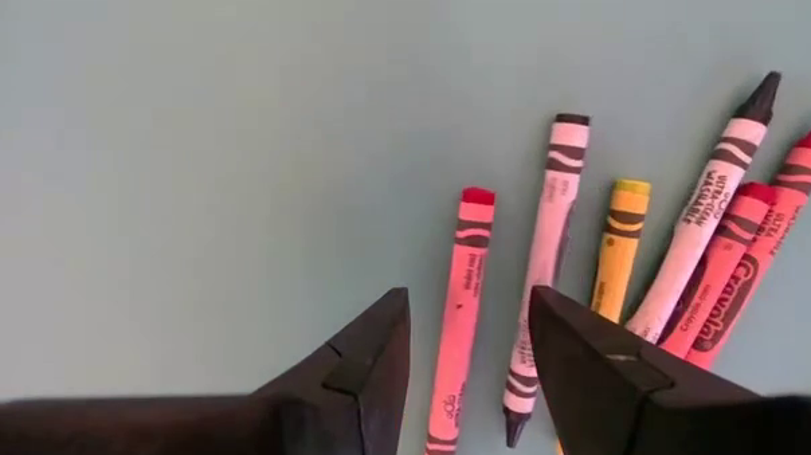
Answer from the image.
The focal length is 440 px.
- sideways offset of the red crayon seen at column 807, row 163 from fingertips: 8.6 centimetres to the right.
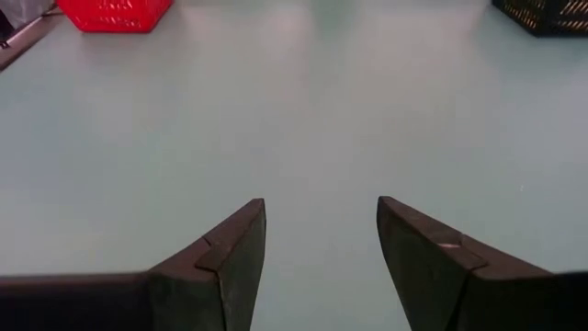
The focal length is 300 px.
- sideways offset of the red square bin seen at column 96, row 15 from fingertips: 24.5 centimetres to the left.
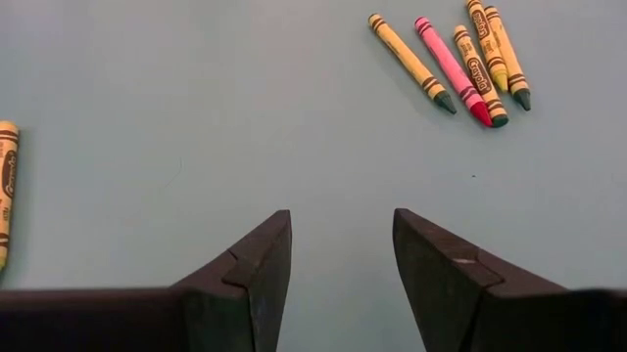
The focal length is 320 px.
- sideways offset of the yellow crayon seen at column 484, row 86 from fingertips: 8.7 centimetres to the right.
